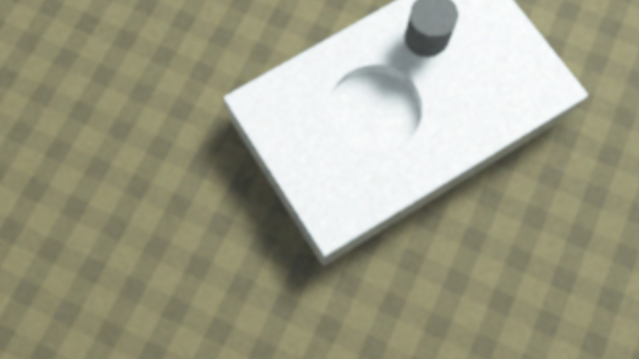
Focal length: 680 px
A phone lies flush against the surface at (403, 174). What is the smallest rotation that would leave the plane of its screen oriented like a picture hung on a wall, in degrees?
90
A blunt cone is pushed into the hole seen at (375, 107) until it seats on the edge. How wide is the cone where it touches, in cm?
3.4
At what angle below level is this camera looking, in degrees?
72
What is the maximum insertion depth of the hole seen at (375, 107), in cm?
0.6
